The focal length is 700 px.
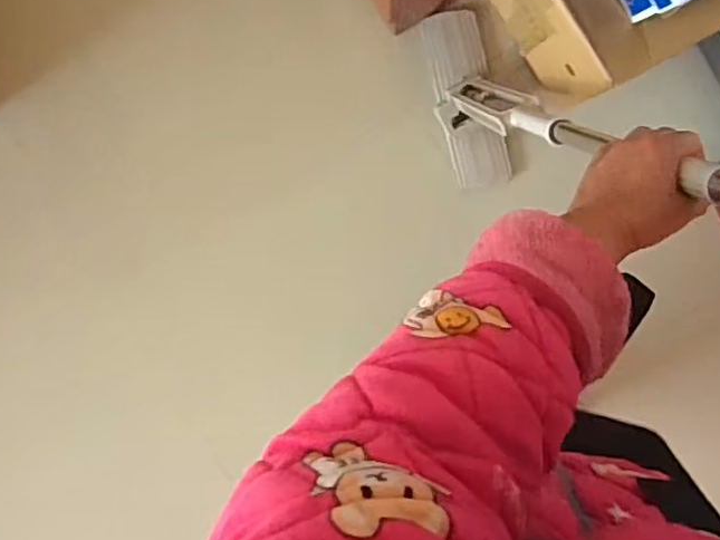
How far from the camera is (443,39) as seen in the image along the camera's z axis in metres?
1.239

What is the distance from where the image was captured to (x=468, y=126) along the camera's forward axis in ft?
3.900

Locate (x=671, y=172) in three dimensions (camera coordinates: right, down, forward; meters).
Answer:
(0.208, -0.064, 0.432)

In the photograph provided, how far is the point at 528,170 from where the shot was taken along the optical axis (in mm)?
1219

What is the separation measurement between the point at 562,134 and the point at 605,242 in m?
0.298

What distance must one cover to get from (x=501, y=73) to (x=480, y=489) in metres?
1.044

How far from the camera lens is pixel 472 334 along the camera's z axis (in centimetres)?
34.3

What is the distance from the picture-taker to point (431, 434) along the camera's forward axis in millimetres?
310

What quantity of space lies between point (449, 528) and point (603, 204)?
24.1 cm

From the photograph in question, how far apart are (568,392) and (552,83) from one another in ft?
2.051

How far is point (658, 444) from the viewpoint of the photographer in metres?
0.780

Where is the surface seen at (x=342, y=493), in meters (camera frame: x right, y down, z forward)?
(-0.004, 0.080, 0.270)

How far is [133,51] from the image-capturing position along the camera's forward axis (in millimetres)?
2121

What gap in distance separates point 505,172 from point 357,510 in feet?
3.388

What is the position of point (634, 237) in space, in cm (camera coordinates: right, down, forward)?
(17.8, -2.1, 42.6)

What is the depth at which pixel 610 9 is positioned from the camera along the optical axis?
718 mm

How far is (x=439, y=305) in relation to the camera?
0.367m
